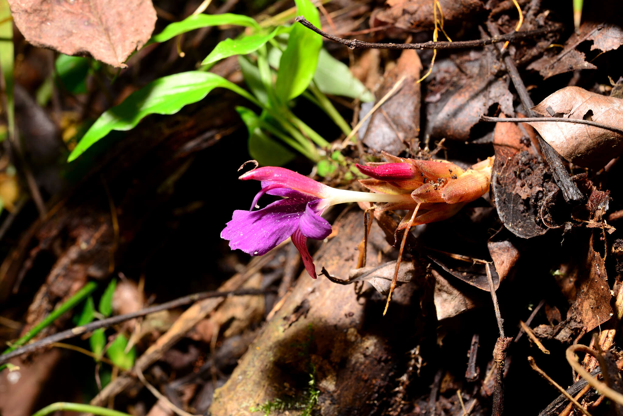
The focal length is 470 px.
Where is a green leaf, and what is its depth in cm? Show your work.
Location: (155, 103)
Endpoints: (69, 155), (221, 77)
Apparent span = sqrt((221 - 69)^2 + (155 - 77)^2) = 171 px
True span ≈ 6.9 cm
Distance from the camera = focal length * true span / apparent span = 470 * 6.9 / 171 = 19.0 cm
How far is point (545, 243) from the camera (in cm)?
15.6
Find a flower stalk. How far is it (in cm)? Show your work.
Location: (385, 186)
Endpoints: (222, 231), (489, 178)
Apparent span = sqrt((489 - 222)^2 + (231 - 178)^2) = 272 px
True span ≈ 8.3 cm
Distance from the camera = focal length * true span / apparent span = 470 * 8.3 / 272 = 14.3 cm
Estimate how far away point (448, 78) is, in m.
0.19
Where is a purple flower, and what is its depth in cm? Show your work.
Location: (290, 213)
Endpoints: (221, 234), (407, 194)
Apparent span = sqrt((407 - 221)^2 + (234 - 194)^2) = 190 px
True span ≈ 5.8 cm
Distance from the camera = focal length * true span / apparent span = 470 * 5.8 / 190 = 14.3 cm
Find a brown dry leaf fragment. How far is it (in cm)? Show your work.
Location: (518, 179)
Endpoints: (502, 114), (526, 237)
Apparent span = sqrt((526 - 502)^2 + (237 - 114)^2) = 125 px
True span ≈ 4.2 cm
Distance from the camera = focal length * true span / apparent span = 470 * 4.2 / 125 = 15.8 cm
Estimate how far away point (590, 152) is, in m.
0.14
